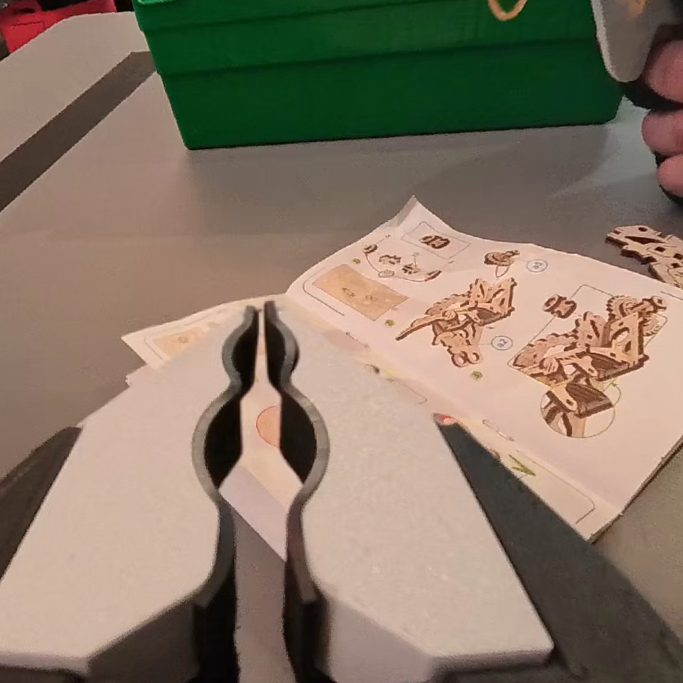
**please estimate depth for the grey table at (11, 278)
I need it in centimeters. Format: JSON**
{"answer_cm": 31.4}

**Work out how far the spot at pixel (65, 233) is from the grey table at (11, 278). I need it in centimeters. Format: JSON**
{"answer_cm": 4.4}

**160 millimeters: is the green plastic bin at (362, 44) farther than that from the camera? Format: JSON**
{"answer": true}

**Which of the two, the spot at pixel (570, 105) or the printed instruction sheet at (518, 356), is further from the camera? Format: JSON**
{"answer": "spot at pixel (570, 105)"}

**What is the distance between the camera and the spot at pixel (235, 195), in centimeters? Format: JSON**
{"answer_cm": 35.9}

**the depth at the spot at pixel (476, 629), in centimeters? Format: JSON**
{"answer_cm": 6.7}

